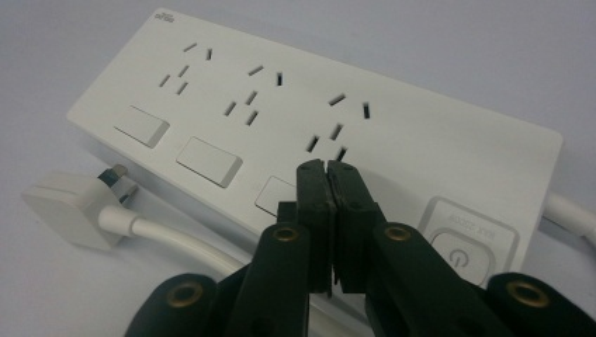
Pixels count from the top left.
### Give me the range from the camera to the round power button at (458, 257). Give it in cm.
Around 9.8 cm.

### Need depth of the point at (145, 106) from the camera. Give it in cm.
Around 15.4 cm.

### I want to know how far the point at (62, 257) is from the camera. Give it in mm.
Around 157 mm.

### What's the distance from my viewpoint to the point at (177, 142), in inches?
Around 5.5 in.

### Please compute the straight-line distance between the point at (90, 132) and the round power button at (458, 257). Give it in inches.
Around 6.9 in.

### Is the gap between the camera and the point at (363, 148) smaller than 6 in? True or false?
True.

